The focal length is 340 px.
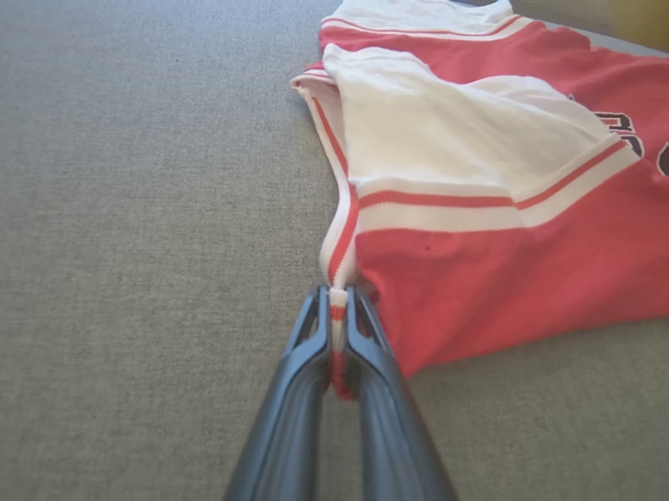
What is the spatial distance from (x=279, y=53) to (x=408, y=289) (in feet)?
0.558

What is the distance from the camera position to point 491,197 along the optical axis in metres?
0.119

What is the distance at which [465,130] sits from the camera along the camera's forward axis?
0.149 metres

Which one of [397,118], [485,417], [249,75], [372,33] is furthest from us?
[372,33]

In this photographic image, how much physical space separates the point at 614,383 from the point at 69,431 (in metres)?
0.197

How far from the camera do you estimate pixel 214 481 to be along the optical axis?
9.8cm

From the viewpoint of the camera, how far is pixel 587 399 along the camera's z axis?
0.128 m

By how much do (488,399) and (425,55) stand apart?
20.2 centimetres

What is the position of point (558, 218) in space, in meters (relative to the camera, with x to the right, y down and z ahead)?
(0.095, -0.014, 0.143)

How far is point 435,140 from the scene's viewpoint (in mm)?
143

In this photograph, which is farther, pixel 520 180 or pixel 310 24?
pixel 310 24

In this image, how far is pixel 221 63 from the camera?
192mm

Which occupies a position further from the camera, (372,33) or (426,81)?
(372,33)

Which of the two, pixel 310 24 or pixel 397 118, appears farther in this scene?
pixel 310 24

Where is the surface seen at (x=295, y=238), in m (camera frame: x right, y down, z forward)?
(-0.016, -0.005, 0.139)

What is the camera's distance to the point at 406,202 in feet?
0.364

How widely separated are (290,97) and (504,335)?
154 millimetres

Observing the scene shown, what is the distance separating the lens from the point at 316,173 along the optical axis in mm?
157

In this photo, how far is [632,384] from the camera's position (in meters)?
0.133

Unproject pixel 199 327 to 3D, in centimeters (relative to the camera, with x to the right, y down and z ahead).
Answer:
(-4.7, 2.7, 11.7)

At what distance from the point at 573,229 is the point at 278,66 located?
17.3 cm

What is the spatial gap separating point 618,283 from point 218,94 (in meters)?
0.204

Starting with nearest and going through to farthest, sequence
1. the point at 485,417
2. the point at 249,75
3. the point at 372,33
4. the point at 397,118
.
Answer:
the point at 485,417, the point at 397,118, the point at 249,75, the point at 372,33
